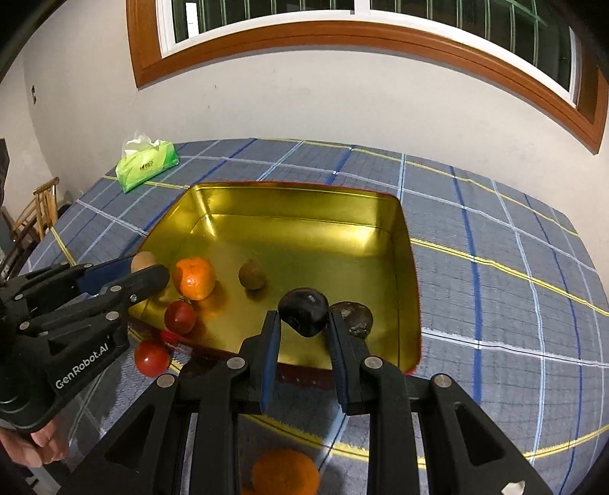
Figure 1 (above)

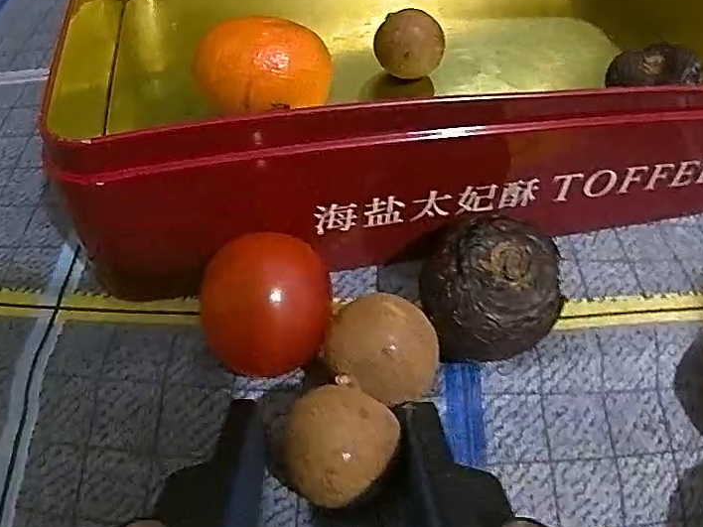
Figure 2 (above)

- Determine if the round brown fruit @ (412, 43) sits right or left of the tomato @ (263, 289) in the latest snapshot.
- Right.
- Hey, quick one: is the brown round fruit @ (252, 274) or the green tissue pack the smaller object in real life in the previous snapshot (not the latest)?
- The brown round fruit.
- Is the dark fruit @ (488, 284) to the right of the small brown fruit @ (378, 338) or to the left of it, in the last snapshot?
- Right.
